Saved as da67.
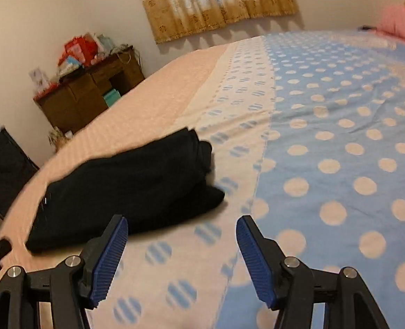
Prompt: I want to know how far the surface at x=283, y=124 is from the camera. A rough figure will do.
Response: 34 cm

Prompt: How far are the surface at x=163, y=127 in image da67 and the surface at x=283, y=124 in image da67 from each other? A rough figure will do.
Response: 25 cm

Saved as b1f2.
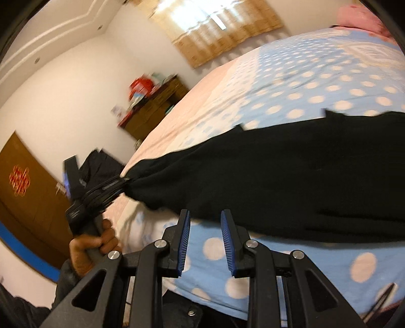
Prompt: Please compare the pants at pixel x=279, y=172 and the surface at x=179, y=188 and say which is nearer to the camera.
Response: The pants at pixel x=279, y=172

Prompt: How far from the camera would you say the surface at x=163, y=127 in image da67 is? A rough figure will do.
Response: 46 cm

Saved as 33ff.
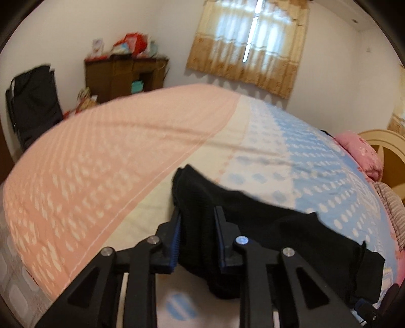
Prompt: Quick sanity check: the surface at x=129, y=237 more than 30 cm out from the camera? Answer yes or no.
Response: No

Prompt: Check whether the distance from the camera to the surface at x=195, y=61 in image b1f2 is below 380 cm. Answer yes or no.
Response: Yes

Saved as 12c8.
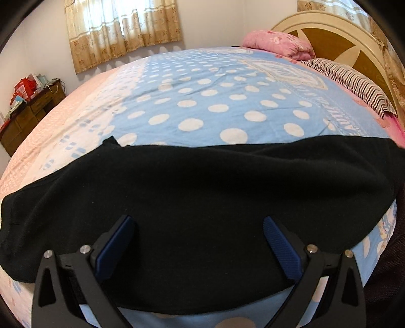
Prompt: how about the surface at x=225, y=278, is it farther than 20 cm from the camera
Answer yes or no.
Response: No

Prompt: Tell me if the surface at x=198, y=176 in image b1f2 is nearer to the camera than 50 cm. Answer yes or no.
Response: Yes

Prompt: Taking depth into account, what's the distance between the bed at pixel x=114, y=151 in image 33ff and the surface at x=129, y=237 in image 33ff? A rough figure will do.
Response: 16 cm

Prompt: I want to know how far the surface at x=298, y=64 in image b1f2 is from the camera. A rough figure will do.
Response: 34 cm

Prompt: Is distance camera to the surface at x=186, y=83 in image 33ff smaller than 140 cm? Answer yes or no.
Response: No

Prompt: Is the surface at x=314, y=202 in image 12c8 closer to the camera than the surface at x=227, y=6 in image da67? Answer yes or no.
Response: Yes

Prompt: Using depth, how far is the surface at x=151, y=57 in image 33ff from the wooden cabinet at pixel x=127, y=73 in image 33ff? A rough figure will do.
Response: 50 cm

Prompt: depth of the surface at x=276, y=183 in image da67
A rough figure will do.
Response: 25 cm

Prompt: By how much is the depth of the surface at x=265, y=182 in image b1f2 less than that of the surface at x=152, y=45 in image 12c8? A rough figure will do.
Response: 134 cm

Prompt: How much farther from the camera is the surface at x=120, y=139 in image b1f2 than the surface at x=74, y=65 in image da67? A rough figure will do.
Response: 31 cm

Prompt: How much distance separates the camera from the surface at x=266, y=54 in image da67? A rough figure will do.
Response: 76 cm

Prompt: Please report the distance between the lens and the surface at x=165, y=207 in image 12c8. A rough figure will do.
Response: 11 cm

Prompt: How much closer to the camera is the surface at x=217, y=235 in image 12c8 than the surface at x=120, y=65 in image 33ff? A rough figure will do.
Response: 111 cm

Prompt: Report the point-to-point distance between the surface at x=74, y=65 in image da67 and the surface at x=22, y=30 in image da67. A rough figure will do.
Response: 78 cm

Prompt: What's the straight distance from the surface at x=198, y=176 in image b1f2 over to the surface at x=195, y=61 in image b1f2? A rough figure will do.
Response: 243 cm

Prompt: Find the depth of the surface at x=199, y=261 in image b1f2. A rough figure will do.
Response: 16 cm

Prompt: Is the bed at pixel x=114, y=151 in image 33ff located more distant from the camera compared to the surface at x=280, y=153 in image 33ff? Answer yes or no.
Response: No

